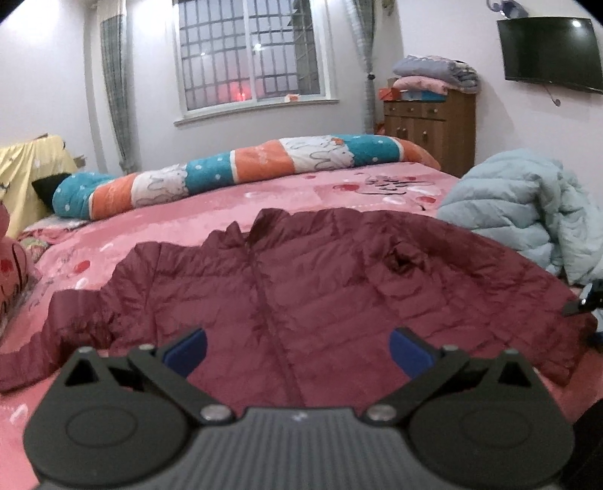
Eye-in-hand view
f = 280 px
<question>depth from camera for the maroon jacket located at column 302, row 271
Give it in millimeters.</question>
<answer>Maybe 443 mm.</answer>
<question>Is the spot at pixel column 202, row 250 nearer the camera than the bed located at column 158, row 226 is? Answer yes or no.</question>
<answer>Yes.</answer>
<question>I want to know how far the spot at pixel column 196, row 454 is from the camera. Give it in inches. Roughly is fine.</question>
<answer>It's about 2 in away.</answer>
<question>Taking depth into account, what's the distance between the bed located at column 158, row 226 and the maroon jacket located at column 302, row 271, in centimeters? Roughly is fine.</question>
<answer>About 56 cm.</answer>
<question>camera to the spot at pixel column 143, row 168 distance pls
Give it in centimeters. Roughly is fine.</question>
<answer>Maybe 218 cm.</answer>
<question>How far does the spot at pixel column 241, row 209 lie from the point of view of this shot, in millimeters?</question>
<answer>That's 796 mm.</answer>
